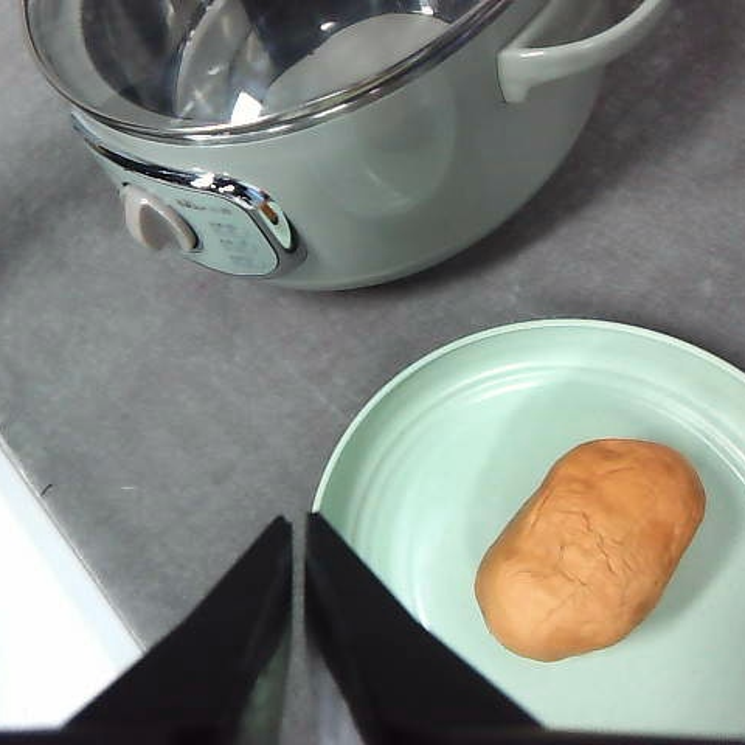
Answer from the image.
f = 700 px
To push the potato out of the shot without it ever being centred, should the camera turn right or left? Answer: left
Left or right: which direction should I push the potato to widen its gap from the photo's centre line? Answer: right
